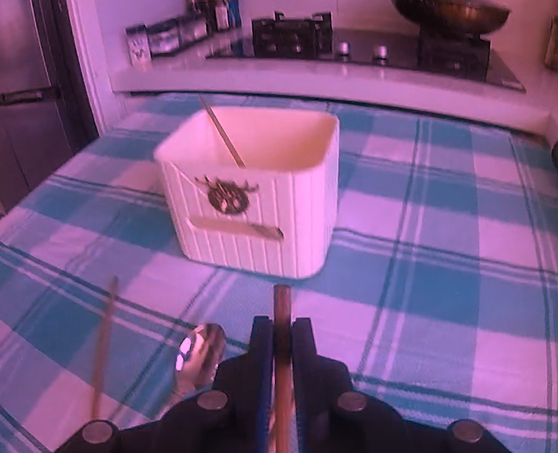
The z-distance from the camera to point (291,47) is 880 mm.
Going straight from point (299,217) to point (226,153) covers 147 mm.
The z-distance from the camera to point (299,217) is 319 mm.
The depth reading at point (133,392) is 280 mm.
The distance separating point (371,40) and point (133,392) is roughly 993 mm.
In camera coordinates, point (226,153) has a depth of 419 mm.
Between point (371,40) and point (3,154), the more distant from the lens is point (3,154).
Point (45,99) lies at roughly 918 mm from the camera.
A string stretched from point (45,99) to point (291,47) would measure 742 mm.
